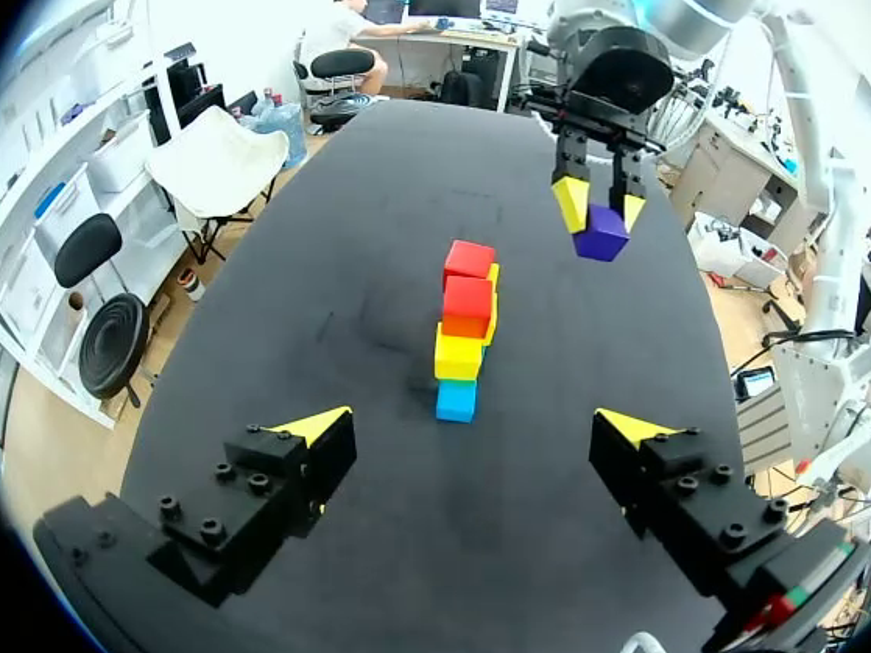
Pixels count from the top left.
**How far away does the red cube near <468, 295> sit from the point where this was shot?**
21.2 cm or so.

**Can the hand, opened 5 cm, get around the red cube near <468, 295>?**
yes

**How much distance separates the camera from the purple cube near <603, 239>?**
The purple cube near <603, 239> sits about 22.0 cm away.

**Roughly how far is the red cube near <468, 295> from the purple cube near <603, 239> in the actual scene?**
10.5 cm

